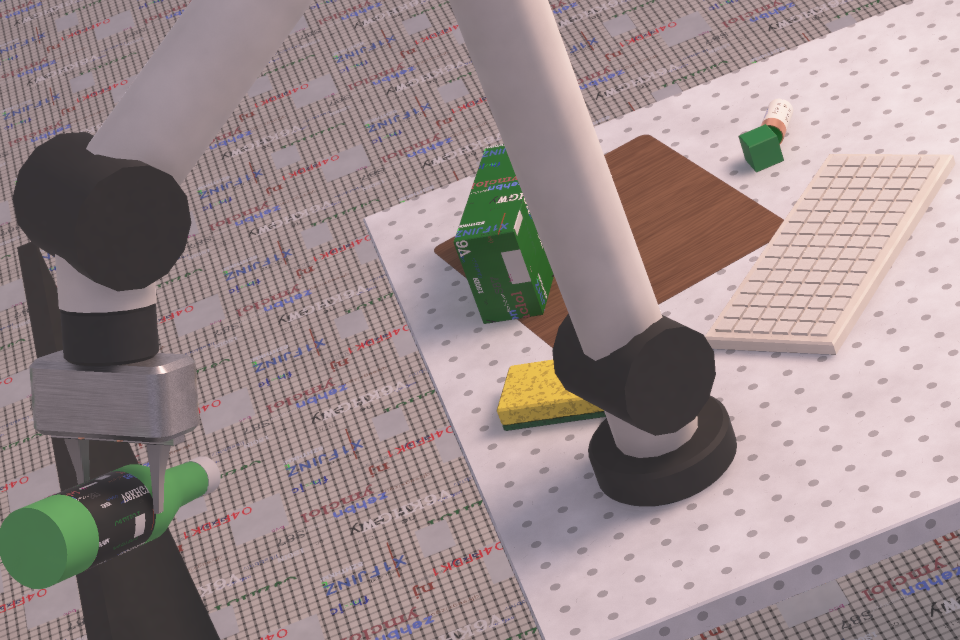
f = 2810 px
In camera coordinates, point column 31, row 492 has a depth of 4.38 m.
Between the keyboard at pixel column 830, row 254 and point column 339, row 292, the one that comes first in depth is the keyboard at pixel column 830, row 254.
The battery at pixel column 778, row 117 appears at a camera distance of 2.79 m.
Of point column 379, row 477 and the block at pixel column 761, row 148, the one in front from the camera's view is the block at pixel column 761, row 148.
Ranking point column 492, row 169 and point column 707, row 585 by depth, the farther comes out as point column 492, row 169.
The box at pixel column 502, row 244 sits 2.62 m from the camera.
